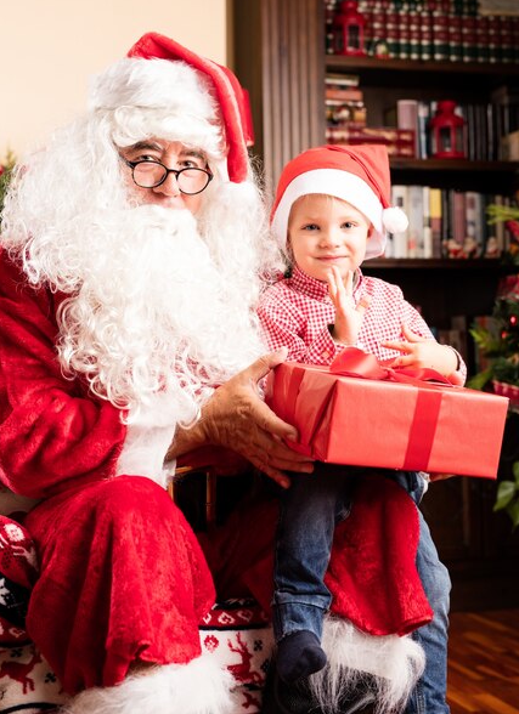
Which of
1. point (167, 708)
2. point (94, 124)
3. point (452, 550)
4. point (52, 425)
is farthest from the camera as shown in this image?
point (452, 550)

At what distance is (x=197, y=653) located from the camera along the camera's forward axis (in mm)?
1311

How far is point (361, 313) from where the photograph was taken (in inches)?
71.1

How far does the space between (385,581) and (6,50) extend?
2.76 meters

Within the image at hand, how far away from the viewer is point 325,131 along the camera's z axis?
3367 mm

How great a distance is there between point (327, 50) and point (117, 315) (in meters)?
2.31

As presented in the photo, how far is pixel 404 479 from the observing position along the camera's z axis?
1541 mm

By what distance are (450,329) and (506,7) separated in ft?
4.39

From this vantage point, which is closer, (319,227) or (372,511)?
(372,511)

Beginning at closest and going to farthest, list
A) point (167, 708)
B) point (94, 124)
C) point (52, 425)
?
point (167, 708)
point (52, 425)
point (94, 124)

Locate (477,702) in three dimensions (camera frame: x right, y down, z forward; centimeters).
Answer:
(57, 91, 239)

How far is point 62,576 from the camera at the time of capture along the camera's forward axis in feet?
4.36

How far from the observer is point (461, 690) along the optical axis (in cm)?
248

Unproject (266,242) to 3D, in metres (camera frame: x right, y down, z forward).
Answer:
(0.02, -0.26, 2.04)

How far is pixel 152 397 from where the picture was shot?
157 cm

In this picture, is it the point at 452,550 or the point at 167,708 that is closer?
the point at 167,708

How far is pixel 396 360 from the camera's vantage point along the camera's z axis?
1.61 m

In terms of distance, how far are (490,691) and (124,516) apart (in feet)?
5.17

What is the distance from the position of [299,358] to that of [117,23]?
2.24m

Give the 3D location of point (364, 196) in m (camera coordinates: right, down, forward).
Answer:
(0.22, -0.34, 1.91)

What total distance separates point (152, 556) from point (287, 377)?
372 millimetres

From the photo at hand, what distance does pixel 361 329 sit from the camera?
1.81m

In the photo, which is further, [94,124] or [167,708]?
[94,124]
